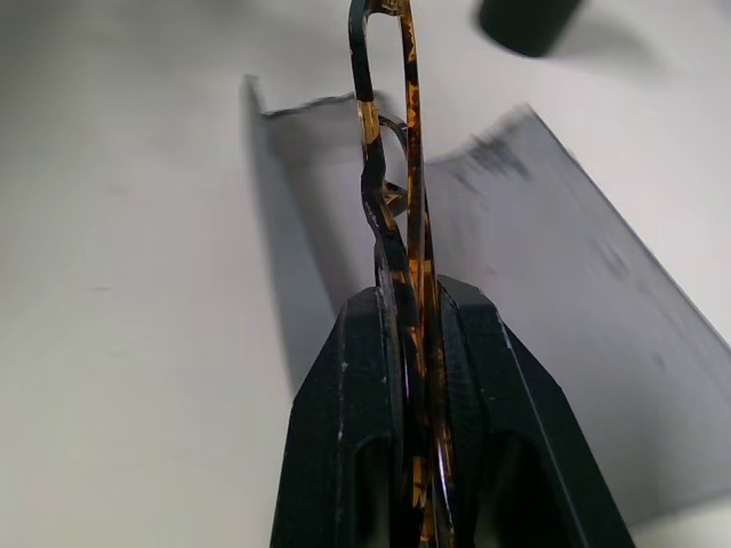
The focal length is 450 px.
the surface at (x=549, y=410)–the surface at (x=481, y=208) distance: 129 millimeters
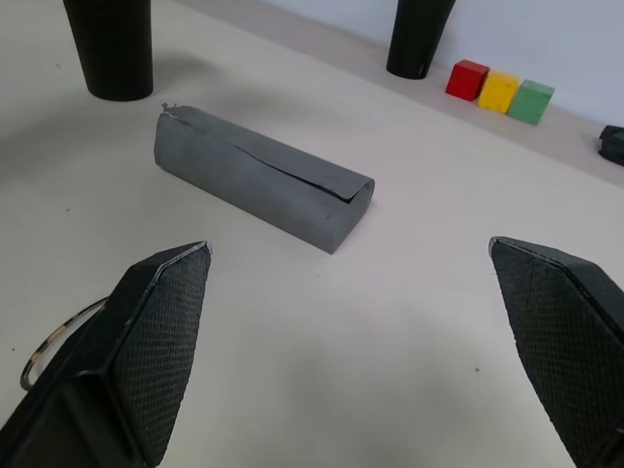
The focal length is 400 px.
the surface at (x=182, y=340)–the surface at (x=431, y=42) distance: 584 millimeters
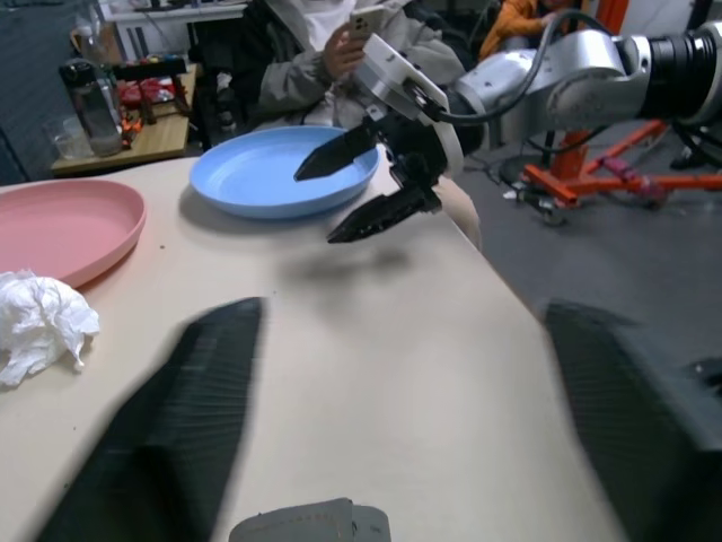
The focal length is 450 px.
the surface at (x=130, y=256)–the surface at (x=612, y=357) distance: 385 millimeters
